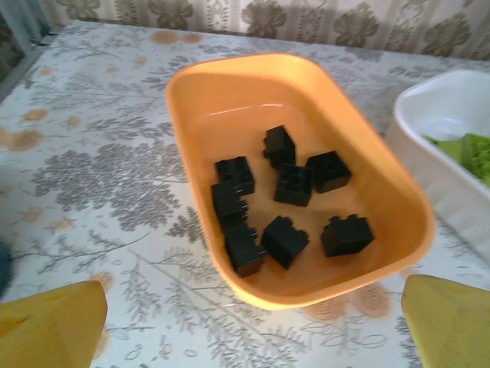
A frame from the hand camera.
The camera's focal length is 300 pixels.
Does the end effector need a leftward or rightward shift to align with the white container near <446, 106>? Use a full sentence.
Compared with the jaws, the white container near <446, 106> is off to the right.
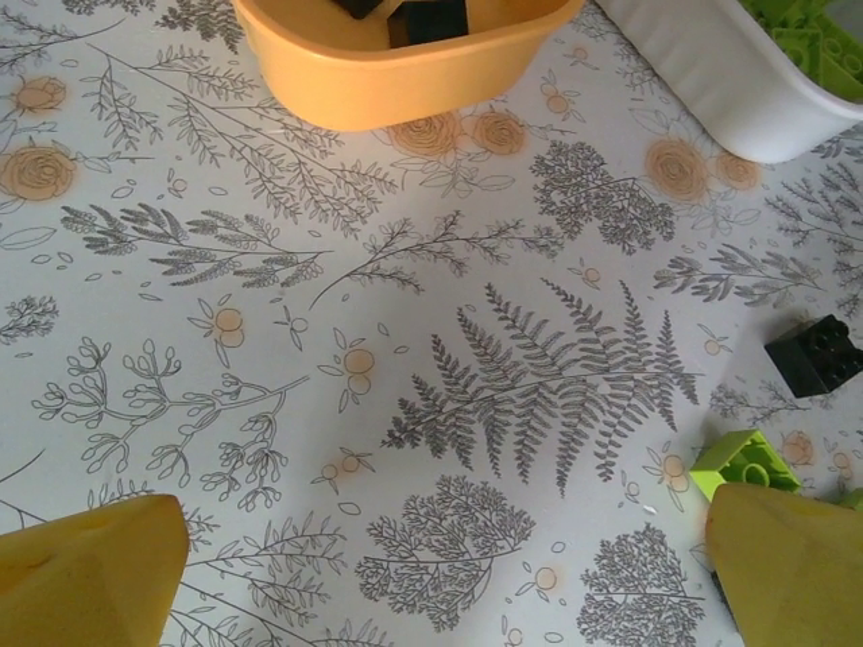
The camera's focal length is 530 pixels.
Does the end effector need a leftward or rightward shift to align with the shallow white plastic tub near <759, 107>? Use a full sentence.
Compared with the jaws, the shallow white plastic tub near <759, 107> is off to the right.
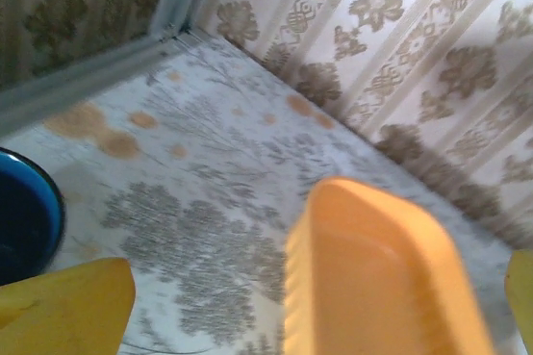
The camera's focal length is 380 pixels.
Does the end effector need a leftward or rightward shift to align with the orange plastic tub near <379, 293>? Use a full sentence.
Compared with the jaws, the orange plastic tub near <379, 293> is off to the right.
